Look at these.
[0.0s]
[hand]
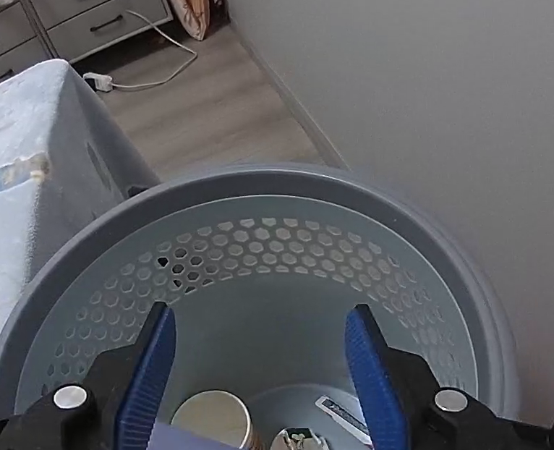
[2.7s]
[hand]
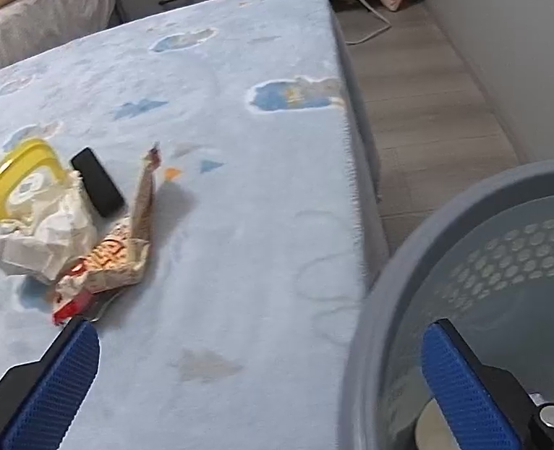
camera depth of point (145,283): 24.7 cm.
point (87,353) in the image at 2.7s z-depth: 10.3 cm.
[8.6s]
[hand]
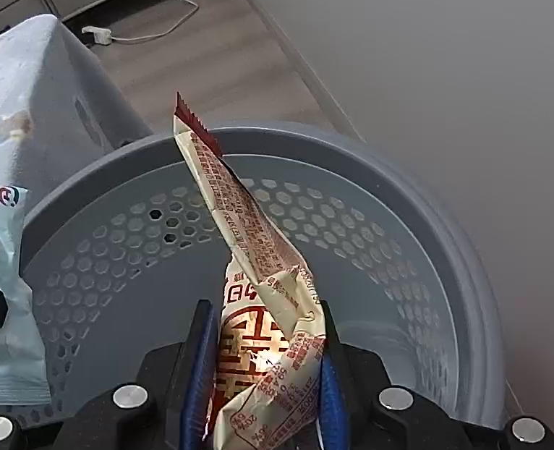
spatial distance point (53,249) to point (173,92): 98.2 cm.
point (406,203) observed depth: 19.1 cm.
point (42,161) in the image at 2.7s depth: 27.3 cm.
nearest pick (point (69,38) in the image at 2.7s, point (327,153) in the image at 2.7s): Point (327,153) in the image at 2.7s.
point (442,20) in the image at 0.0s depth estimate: 34.0 cm.
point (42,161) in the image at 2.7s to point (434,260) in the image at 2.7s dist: 25.4 cm.
